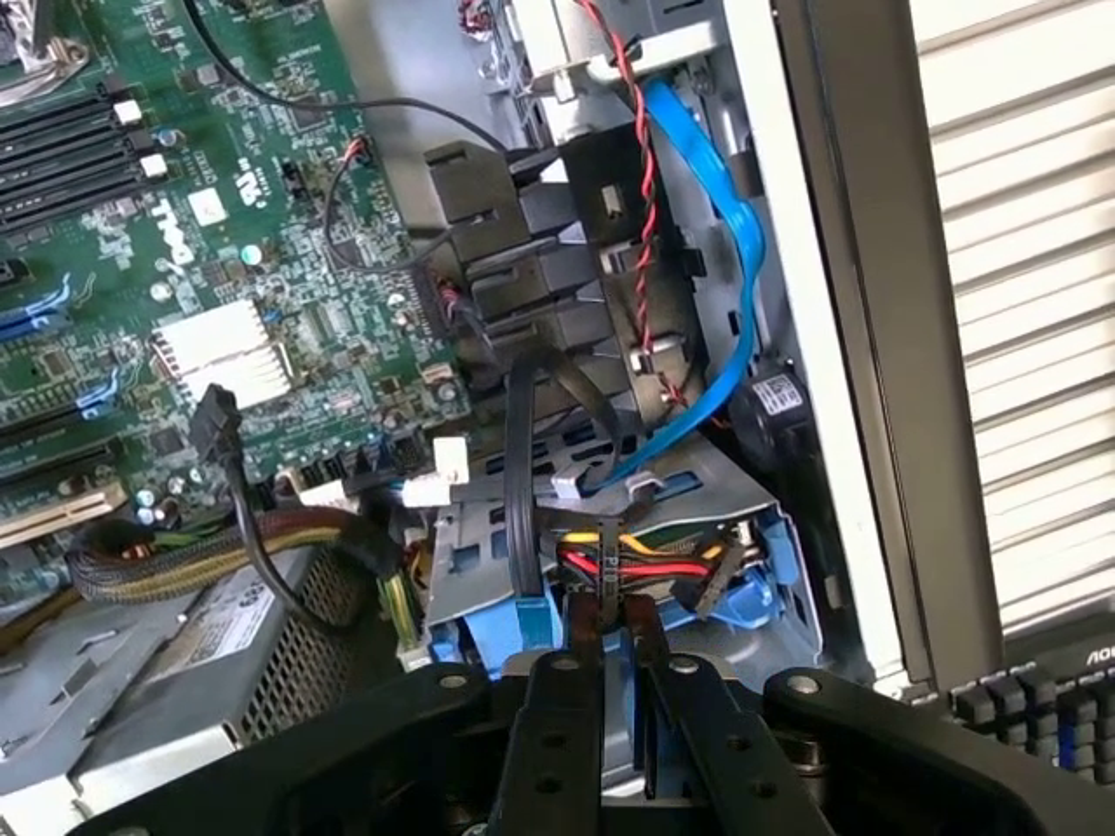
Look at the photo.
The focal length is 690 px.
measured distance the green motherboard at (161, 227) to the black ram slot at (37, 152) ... 5 cm.
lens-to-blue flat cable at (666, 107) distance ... 18 cm.
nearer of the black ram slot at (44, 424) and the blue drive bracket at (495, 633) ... The blue drive bracket.
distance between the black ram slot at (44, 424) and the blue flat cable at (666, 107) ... 30 cm.
